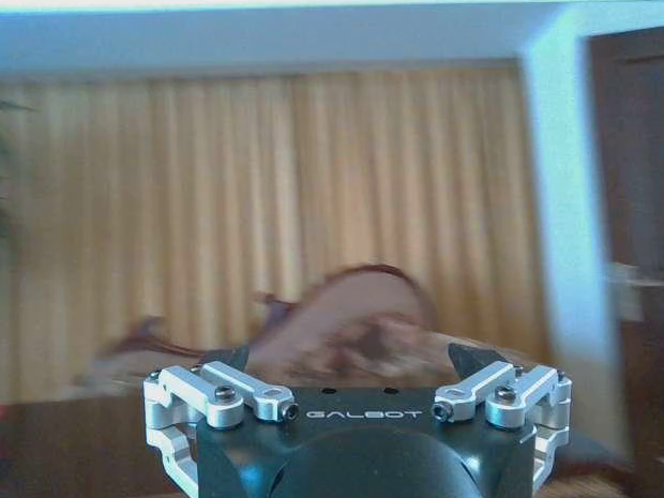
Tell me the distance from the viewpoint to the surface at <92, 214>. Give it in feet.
Maybe 8 feet.
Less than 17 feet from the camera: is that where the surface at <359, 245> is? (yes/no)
Yes
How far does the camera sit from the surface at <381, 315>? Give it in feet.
6 feet, roughly.
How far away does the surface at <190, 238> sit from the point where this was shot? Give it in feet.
I'd say 8 feet.
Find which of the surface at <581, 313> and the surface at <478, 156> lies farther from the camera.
The surface at <478, 156>, I'd say.
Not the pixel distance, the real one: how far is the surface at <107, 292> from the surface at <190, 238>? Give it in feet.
Straight line: 2 feet.
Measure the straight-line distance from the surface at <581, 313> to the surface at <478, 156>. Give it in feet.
approx 4 feet
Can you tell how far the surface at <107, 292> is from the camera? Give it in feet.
Around 8 feet.
